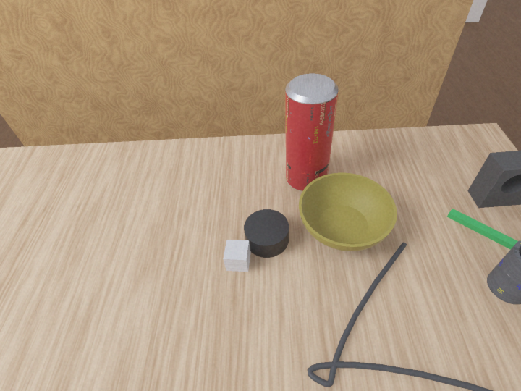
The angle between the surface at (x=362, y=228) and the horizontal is 0°.
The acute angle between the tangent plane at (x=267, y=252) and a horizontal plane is 90°.
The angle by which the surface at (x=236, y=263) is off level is 90°.
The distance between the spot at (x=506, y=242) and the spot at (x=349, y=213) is 161 mm.
